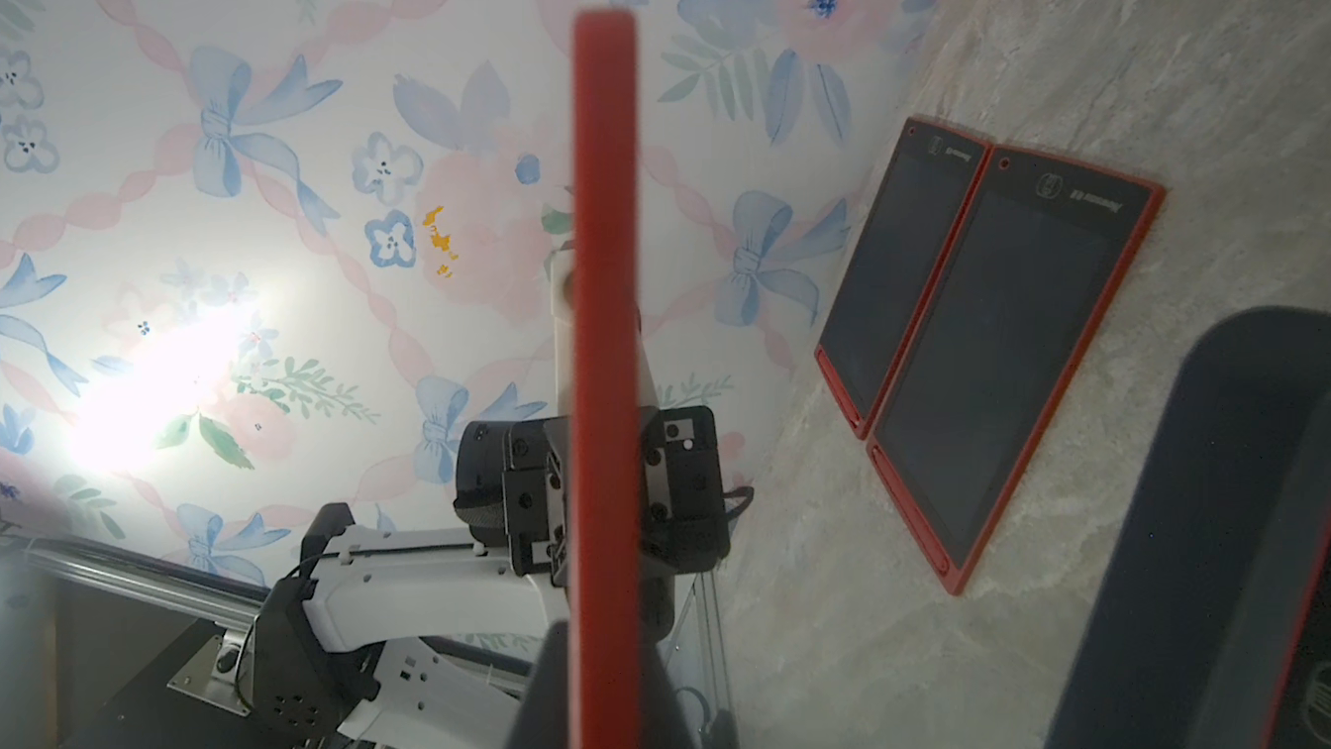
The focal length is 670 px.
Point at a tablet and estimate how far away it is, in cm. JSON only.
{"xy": [1055, 225], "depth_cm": 33.4}
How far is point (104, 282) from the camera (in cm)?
74.0
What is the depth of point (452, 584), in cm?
39.7
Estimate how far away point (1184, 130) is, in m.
0.276
